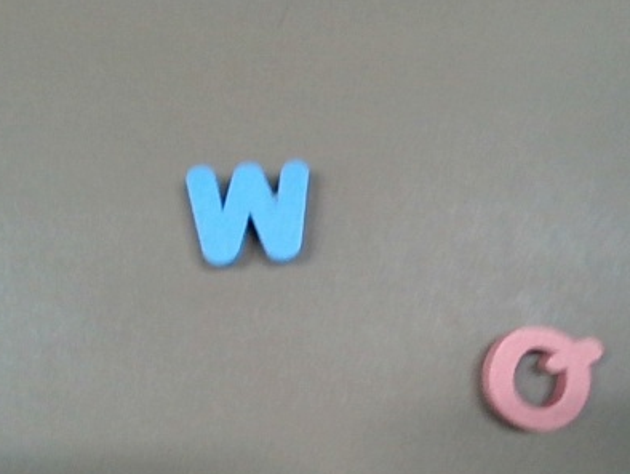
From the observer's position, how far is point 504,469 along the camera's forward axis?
18.8 centimetres

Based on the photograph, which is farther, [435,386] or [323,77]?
[323,77]

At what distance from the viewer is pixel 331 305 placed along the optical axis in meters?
0.20

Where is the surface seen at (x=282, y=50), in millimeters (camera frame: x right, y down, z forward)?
(-11, -63, 219)

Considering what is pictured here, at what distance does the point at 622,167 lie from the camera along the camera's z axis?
0.698 ft

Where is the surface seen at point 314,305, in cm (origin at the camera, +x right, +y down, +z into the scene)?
(0.0, 2.2, 19.9)

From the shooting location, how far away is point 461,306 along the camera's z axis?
200 millimetres

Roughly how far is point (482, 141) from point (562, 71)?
0.04 meters

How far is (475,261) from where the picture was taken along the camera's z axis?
8.02 inches

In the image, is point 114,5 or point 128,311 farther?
point 114,5

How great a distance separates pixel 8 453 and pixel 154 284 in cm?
6.7

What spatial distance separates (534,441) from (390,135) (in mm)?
111

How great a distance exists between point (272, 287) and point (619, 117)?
0.14 meters

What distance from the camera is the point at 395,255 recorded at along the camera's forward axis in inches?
8.01

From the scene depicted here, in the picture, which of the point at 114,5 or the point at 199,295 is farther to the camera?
the point at 114,5

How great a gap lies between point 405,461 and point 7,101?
0.17 meters

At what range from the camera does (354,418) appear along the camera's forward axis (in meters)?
0.19

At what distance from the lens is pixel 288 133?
0.695 ft

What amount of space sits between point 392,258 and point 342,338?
3.1 cm

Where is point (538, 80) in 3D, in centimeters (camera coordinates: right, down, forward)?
(7.8, -5.4, 21.9)

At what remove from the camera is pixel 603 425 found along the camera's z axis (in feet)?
0.63
